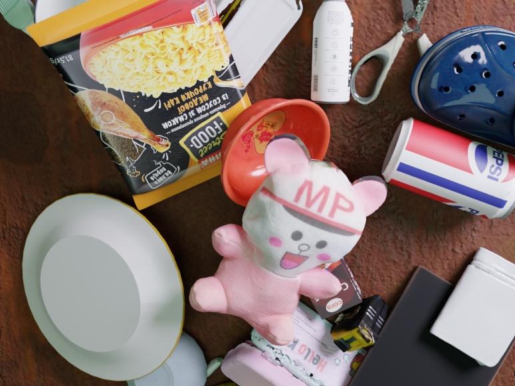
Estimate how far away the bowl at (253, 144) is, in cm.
63.2
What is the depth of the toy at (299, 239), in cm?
62.9
